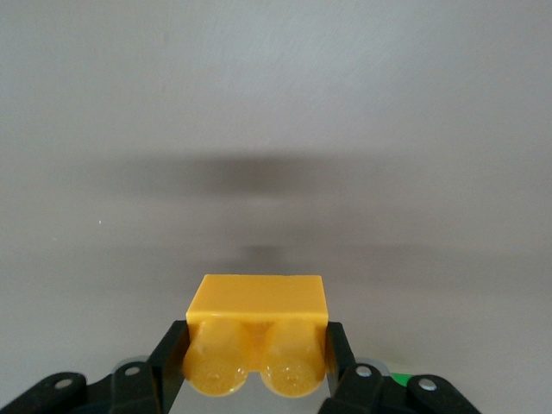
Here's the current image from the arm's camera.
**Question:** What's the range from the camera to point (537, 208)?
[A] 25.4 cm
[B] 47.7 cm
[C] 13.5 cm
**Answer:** [A] 25.4 cm

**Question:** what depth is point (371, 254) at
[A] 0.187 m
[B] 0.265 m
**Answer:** [B] 0.265 m

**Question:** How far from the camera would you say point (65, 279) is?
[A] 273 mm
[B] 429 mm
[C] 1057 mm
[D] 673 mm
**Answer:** [A] 273 mm

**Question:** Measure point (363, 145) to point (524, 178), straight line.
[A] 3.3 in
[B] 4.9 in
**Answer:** [B] 4.9 in

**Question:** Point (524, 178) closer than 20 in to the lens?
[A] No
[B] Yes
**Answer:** [B] Yes

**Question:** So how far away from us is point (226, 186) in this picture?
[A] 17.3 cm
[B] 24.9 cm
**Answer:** [B] 24.9 cm

